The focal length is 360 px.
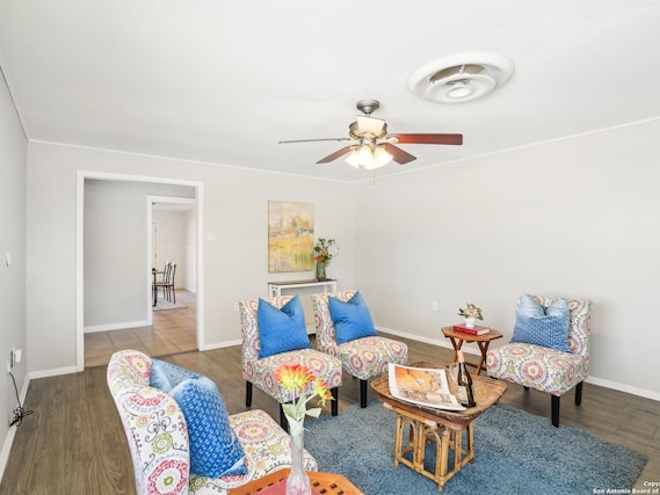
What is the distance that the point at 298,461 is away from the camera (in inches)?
47.0

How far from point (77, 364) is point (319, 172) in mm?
3881

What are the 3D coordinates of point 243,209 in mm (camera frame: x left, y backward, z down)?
(1230, -5096, -540)

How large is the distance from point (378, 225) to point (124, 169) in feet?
11.9

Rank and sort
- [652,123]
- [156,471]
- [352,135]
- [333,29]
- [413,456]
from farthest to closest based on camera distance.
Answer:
1. [652,123]
2. [352,135]
3. [413,456]
4. [333,29]
5. [156,471]

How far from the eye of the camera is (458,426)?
6.32ft

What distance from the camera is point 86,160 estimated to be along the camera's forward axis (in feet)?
13.0

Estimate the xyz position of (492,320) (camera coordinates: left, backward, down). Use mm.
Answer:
(-1930, -4381, 870)

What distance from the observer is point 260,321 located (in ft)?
9.49

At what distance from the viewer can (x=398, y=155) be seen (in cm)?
300

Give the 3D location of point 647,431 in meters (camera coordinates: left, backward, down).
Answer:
(-2.31, -2.71, 1.34)

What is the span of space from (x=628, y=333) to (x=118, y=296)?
6.75 meters

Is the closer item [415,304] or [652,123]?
[652,123]

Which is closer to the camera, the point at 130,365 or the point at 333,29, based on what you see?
the point at 130,365

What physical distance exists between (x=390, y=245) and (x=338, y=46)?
12.7ft

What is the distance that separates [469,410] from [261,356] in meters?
1.57

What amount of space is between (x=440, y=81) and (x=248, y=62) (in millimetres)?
1196

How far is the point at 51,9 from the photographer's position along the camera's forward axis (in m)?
1.69

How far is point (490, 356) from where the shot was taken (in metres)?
3.13

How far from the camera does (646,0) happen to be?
1692mm

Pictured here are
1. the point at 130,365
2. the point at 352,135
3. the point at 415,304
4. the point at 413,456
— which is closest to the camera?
the point at 130,365

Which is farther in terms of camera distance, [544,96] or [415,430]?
[544,96]

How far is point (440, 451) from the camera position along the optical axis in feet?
6.76
